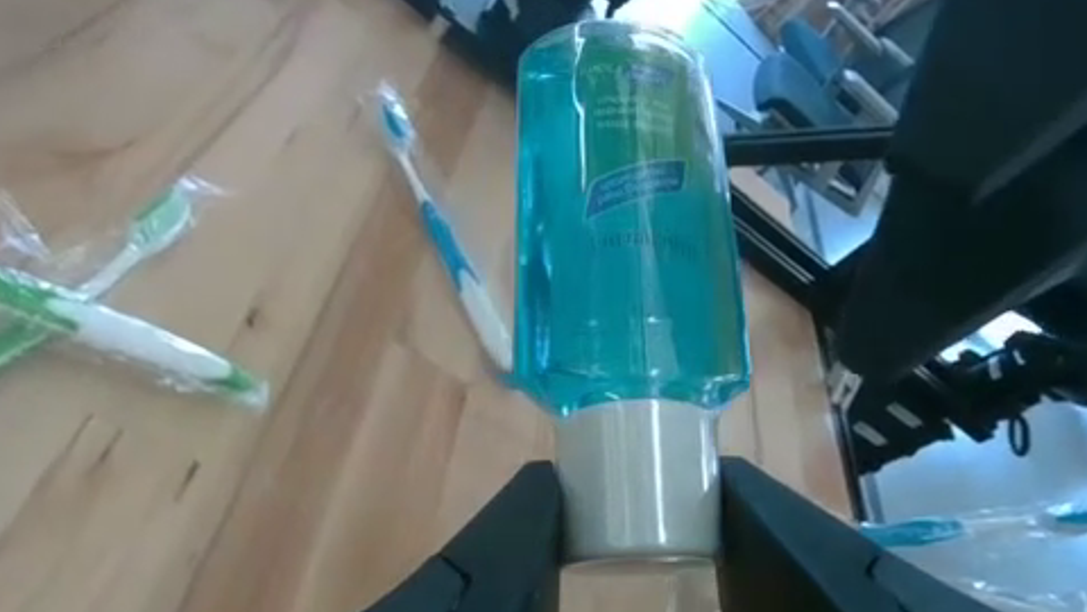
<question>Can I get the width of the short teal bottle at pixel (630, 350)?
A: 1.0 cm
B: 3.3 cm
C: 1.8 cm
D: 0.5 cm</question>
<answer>B</answer>
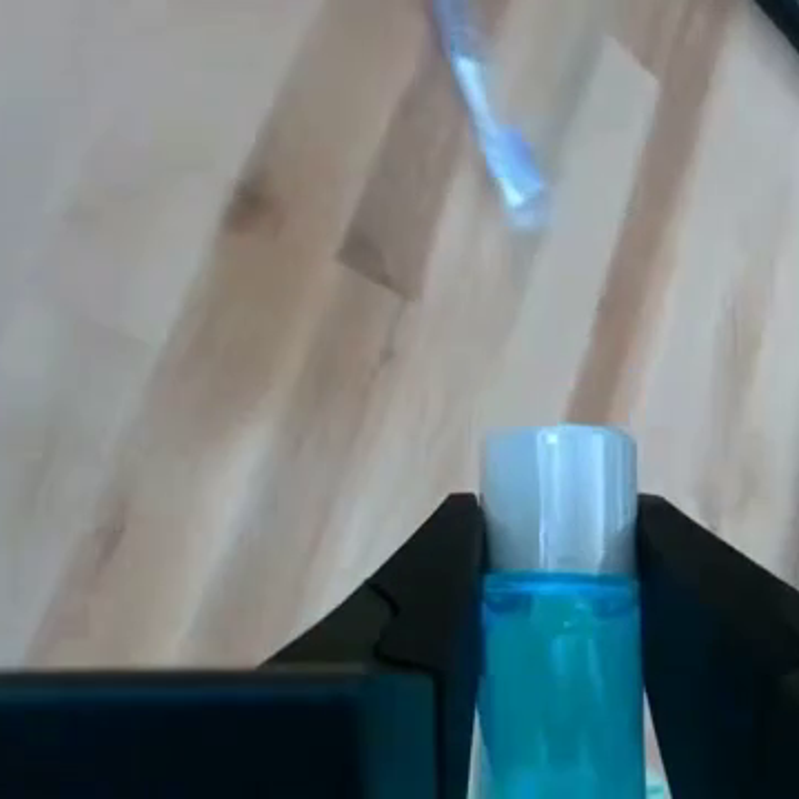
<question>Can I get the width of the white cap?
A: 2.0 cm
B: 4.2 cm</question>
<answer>A</answer>
